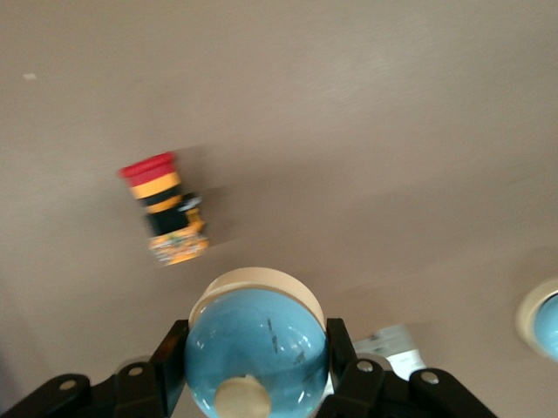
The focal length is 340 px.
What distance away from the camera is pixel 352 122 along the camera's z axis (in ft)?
0.797

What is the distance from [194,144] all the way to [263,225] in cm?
8.1

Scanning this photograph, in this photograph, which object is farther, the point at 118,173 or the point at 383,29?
the point at 118,173

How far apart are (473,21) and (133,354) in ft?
1.216

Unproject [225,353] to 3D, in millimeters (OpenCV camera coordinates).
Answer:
(-20, 51, 119)

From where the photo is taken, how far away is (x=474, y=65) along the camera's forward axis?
0.231 meters

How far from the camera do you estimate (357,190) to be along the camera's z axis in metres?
0.255

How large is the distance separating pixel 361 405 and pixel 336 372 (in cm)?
3.9

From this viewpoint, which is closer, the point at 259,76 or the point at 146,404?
the point at 146,404

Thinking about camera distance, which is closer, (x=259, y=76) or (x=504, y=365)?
(x=259, y=76)

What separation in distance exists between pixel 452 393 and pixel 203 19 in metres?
0.250

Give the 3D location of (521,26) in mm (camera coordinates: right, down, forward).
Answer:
(161, -123, 224)

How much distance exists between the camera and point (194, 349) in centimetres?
12.6

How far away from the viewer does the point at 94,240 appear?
27.2 cm

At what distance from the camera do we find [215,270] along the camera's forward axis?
0.275 m

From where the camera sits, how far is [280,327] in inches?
4.84

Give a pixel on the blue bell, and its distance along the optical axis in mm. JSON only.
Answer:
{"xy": [255, 349], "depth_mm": 119}

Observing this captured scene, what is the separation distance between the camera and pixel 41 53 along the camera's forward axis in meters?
0.239
